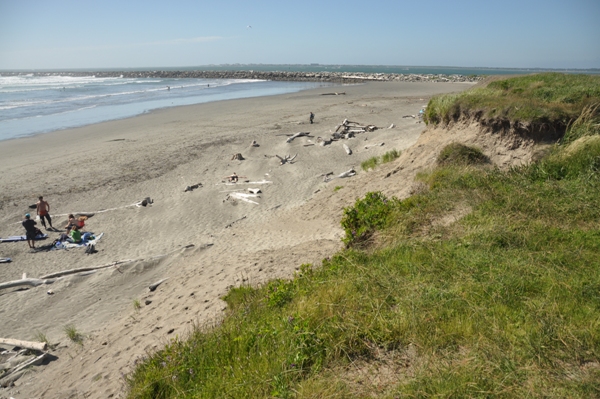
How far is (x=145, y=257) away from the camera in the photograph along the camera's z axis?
11305 mm

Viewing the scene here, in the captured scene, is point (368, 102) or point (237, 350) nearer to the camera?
point (237, 350)

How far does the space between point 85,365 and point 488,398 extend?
6.00m

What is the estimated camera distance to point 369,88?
60.1m

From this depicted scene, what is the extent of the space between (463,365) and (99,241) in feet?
38.9

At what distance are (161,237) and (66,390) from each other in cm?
710

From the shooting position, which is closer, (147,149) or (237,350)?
(237,350)

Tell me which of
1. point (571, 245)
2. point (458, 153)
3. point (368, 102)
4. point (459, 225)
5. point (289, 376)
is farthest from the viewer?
point (368, 102)

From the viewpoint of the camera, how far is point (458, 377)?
3.55 m

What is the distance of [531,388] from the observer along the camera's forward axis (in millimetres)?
3340

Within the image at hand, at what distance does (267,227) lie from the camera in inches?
484

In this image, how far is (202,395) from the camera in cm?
417

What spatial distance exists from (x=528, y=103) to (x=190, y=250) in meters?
9.65

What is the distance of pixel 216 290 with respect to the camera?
25.3ft

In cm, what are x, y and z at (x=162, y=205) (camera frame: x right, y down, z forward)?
(-515, 22, 1527)

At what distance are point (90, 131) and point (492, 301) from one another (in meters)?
30.0

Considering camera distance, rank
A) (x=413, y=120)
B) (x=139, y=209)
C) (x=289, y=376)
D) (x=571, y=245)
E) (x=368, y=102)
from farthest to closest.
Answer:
1. (x=368, y=102)
2. (x=413, y=120)
3. (x=139, y=209)
4. (x=571, y=245)
5. (x=289, y=376)

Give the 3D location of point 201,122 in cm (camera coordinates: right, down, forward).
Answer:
(-771, -603, 3195)

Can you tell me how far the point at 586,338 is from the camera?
3.83 meters

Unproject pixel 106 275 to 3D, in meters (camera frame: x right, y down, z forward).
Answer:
(-4.96, 1.95, 10.45)

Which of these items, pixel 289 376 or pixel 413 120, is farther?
pixel 413 120

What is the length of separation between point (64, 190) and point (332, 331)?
637 inches

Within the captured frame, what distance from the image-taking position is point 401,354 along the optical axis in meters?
4.13
